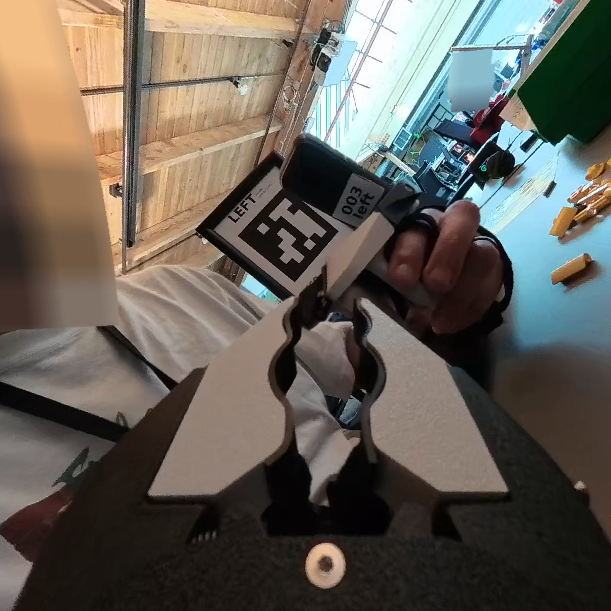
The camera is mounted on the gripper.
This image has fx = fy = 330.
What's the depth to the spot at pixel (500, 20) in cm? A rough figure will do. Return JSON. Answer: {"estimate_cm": 448}
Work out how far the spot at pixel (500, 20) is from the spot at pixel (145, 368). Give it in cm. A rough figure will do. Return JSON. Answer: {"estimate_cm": 617}
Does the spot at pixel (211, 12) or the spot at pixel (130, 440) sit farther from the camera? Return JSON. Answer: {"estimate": "spot at pixel (211, 12)"}
